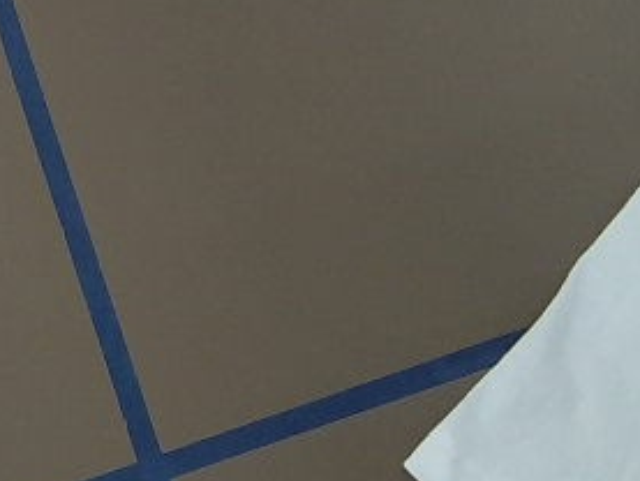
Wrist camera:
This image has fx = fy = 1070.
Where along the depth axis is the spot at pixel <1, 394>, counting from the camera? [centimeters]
41.4
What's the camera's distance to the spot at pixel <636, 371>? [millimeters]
432
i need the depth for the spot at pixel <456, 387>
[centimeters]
42.7
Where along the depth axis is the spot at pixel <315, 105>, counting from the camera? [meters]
0.445
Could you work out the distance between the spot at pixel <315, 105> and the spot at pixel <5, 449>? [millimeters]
186
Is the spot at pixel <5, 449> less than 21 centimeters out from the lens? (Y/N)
N
